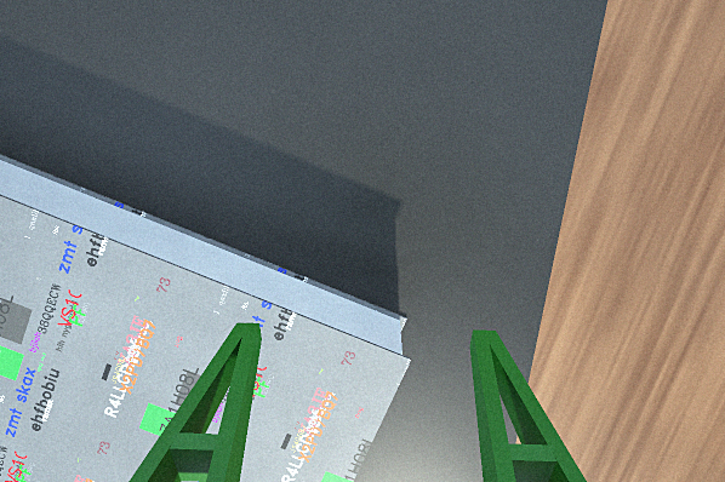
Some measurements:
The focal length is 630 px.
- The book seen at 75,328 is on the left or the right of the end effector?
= left
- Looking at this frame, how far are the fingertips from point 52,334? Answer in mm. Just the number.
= 117
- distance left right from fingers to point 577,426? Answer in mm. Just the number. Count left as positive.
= -75
